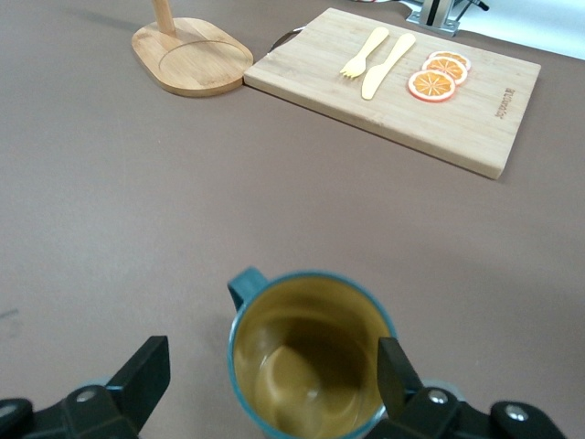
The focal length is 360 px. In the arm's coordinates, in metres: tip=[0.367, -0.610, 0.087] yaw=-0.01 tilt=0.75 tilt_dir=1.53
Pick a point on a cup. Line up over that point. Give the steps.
Cup: at (307, 328)
Where the gripper would land: (277, 392)
Error right in the image ≈ 0.020 m
Error up in the image ≈ 0.034 m
Image right, in the arm's axes = (cos(yaw), sin(yaw)) = (cos(-0.01), sin(-0.01)) = (1.000, -0.010)
Image up, in the arm's axes = (-sin(yaw), cos(yaw)) = (0.010, 1.000)
Move = error right × image right + error up × image up = 0.020 × (1.000, -0.010) + 0.034 × (0.010, 1.000) = (0.020, 0.034) m
New position = tip + move = (0.367, -0.610) + (0.020, 0.034) = (0.387, -0.576) m
Distance to move = √(0.020² + 0.034²) = 0.039 m
Already lined up (within 0.02 m)? 0.039 ≥ 0.02, so no
